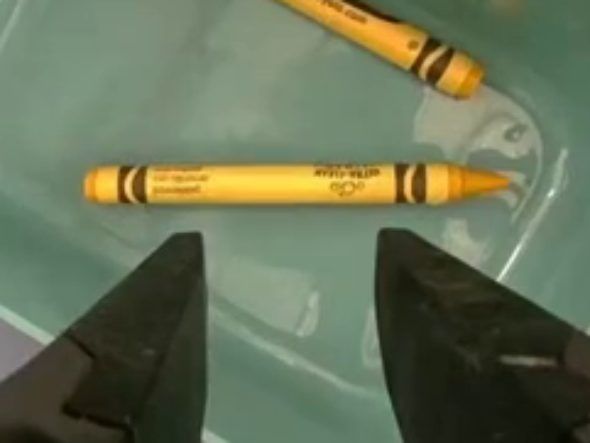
Q: What's the camera depth reading for the spot at pixel (410,57)?
A: 171mm
Q: Depth reading at the spot at pixel (231,15)?
A: 178mm
Q: Give the depth of the spot at pixel (471,23) relative to the camera.
A: 167mm
Q: What is the distance between the camera and the spot at pixel (86,260)?
A: 185mm
Q: Kindly provide the distance between the spot at pixel (314,45) and the spot at pixel (395,277).
A: 92mm
Q: Depth check: is the spot at pixel (395,277) in front of the spot at pixel (363,77) from the camera's point of view?
A: yep
Q: Along the viewing direction, how far away is the spot at pixel (314,45)?
A: 178mm
